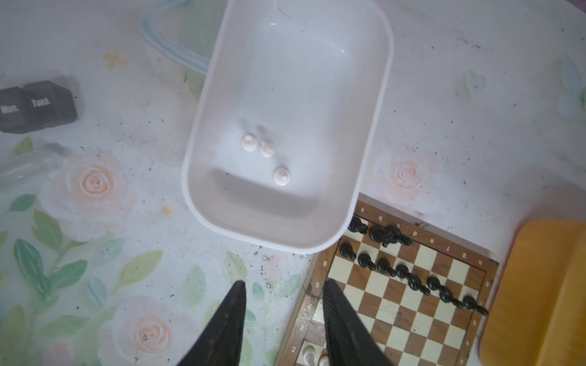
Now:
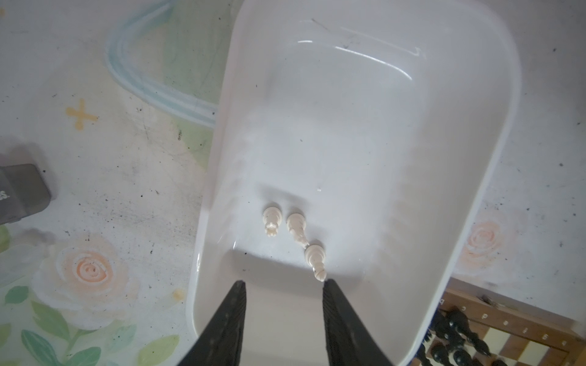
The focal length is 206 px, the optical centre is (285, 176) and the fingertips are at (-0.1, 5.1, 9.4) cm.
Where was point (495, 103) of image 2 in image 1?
[382, 53]
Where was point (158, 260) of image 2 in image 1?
[154, 177]
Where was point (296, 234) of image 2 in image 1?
[267, 158]
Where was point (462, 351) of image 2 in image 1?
[402, 265]
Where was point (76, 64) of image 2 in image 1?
[118, 25]
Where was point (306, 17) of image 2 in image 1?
[275, 8]
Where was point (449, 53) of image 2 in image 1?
[356, 30]
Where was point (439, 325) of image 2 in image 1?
[379, 234]
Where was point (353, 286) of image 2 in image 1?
[314, 206]
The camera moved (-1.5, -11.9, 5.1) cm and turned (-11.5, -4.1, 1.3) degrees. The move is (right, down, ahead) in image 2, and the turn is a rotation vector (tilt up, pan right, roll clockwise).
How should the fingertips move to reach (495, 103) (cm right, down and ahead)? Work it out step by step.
In image 1: (382, 53)
Lens distortion: small, but non-square pixels can throw off triangulation
Estimated depth ≈ 12.3 cm
Right of the camera ≈ 12.6 cm
Down from the camera ≈ -4.1 cm
Offset = (right, down, depth) - fingertips = (12.6, -4.1, 12.3) - (-0.1, 5.1, 9.4) = (12.7, -9.2, 2.9) cm
Between the fingers? no
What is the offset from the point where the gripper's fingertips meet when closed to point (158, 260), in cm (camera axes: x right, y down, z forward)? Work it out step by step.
In image 1: (154, 177)
Lens distortion: small
Corrected for the turn = (154, 177) rotated by (11.5, 4.1, -1.3) degrees = (171, 139)
Disparity in y = 139 - 260 = -121 px
Pixels from centre = 139 - 176 = -37 px
Depth = (focal length * move down - pixels from centre * move ahead) / disparity = (206 * (-11.9) - (-37) * 5.1) / (-121) = (-2451.4 - (-188.7)) / (-121) = -2262.7 / (-121) = 18.7 cm
Right of the camera ≈ -11.5 cm
Down from the camera ≈ 7.2 cm
Offset = (right, down, depth) - fingertips = (-11.5, 7.2, 18.7) - (-0.1, 5.1, 9.4) = (-11.4, 2.1, 9.3) cm
Between the fingers? no
